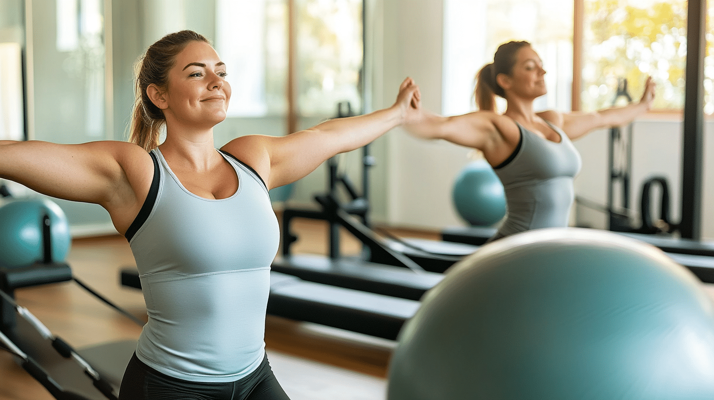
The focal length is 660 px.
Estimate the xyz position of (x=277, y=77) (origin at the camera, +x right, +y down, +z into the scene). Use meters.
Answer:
(-0.93, -1.43, 7.67)

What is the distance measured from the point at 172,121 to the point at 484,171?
4.08 m

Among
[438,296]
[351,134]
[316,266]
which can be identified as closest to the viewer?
[438,296]

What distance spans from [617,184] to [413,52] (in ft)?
7.97

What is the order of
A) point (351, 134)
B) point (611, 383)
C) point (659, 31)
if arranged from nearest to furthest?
point (611, 383) < point (351, 134) < point (659, 31)

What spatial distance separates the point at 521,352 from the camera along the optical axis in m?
0.88

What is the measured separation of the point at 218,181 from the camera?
137cm

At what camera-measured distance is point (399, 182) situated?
23.2ft

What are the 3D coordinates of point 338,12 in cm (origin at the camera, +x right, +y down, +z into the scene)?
(-21, -207, 723)

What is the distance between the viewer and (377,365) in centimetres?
298

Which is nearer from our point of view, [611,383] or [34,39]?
[611,383]

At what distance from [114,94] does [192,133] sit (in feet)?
16.7

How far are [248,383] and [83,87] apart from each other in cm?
535

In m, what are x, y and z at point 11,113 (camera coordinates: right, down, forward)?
(-2.89, -0.72, 5.50)

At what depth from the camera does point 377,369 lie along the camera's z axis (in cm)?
292

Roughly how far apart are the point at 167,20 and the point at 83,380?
3320 millimetres

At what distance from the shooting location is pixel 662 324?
0.88 m

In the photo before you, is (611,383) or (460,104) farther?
(460,104)

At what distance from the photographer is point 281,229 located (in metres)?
5.64

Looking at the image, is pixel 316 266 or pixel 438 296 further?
pixel 316 266

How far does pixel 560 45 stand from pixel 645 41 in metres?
0.75

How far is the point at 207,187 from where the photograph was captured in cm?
135

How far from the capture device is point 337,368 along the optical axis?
2934 mm
